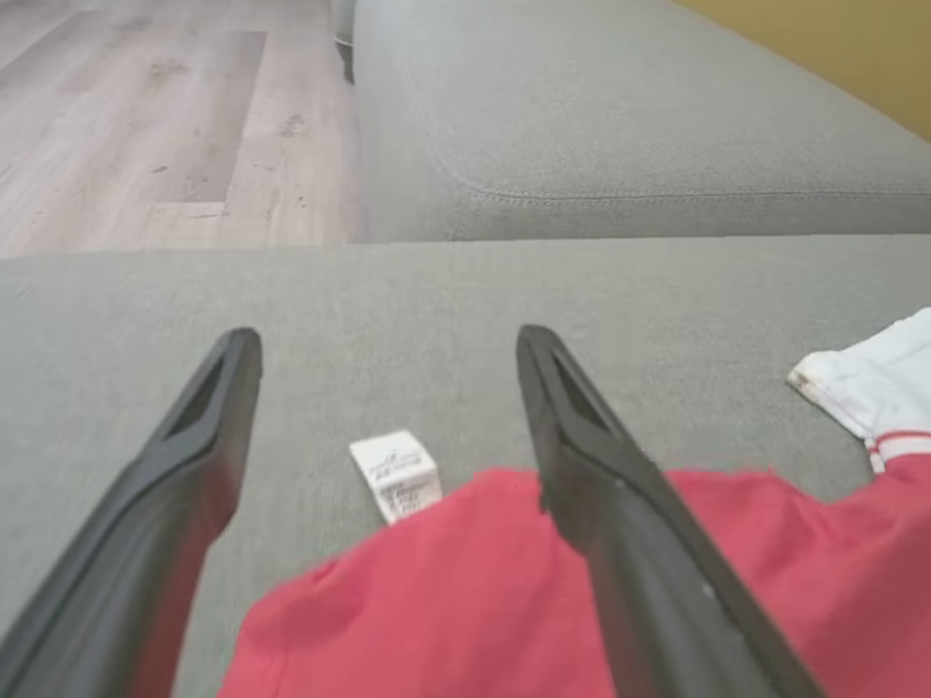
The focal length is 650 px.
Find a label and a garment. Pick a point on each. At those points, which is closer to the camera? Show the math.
Label: pixel (396, 472), depth ≈ 24.6 cm
Garment: pixel (930, 601), depth ≈ 19.9 cm
Compare the depths: 19.9 < 24.6
Closer to the camera: garment
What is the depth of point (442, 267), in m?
0.382
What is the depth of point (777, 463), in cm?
25.0
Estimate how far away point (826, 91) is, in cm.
73.2
